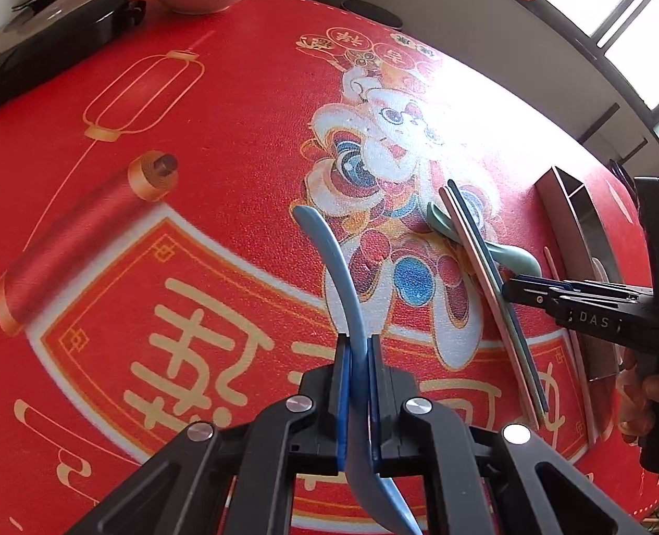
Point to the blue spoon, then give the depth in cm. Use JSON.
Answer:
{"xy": [344, 289], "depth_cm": 12.0}

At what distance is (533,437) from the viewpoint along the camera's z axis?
2.31 inches

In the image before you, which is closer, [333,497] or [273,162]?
[333,497]

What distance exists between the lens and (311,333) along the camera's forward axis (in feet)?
0.619

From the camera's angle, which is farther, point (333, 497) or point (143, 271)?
point (143, 271)

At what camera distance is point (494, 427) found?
0.191 meters

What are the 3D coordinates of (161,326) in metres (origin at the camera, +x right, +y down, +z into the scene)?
(-0.096, 0.033, 0.163)

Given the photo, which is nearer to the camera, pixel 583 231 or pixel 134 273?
pixel 134 273

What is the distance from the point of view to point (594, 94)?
0.926m

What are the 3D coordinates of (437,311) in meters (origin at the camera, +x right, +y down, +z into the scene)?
(0.078, 0.033, 0.222)

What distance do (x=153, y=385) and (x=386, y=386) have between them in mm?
130

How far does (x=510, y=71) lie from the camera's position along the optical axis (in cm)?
100.6

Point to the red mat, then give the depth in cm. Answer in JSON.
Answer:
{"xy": [203, 149], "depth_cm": 22.4}

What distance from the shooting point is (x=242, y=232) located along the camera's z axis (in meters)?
0.204

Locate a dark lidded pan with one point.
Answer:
(47, 39)

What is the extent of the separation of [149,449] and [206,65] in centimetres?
33.9

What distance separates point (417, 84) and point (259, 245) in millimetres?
334

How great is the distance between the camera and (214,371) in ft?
0.531

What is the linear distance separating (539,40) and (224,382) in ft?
4.841

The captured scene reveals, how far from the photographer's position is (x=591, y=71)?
0.839 metres

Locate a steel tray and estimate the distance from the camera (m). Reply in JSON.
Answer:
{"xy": [576, 221], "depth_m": 0.284}

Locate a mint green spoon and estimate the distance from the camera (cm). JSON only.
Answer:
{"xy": [513, 255], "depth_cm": 25.2}
